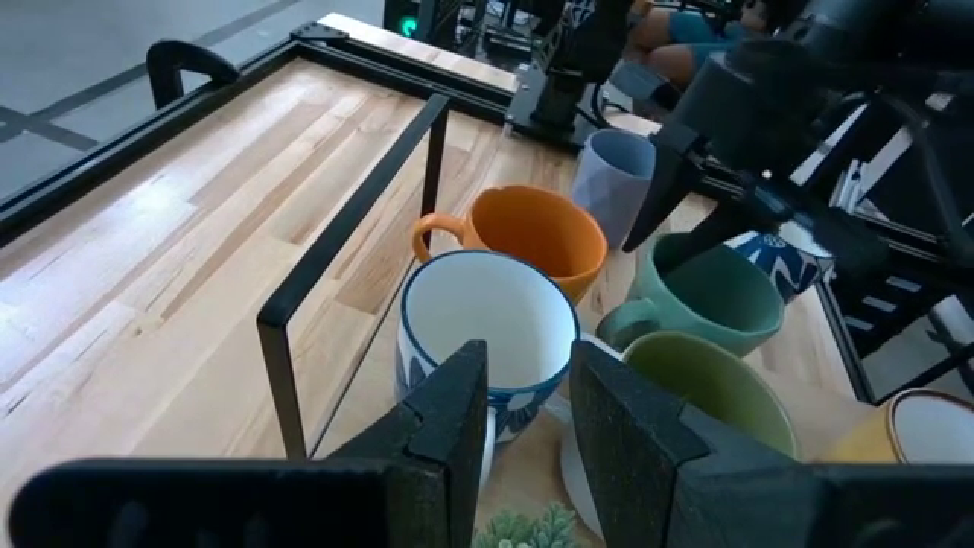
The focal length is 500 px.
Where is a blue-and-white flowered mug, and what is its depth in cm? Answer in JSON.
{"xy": [478, 297], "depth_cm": 24.8}
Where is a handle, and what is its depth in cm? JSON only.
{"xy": [434, 221], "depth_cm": 30.6}
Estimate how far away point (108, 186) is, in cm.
43.2
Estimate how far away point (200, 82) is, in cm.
56.9
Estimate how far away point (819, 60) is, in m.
0.243
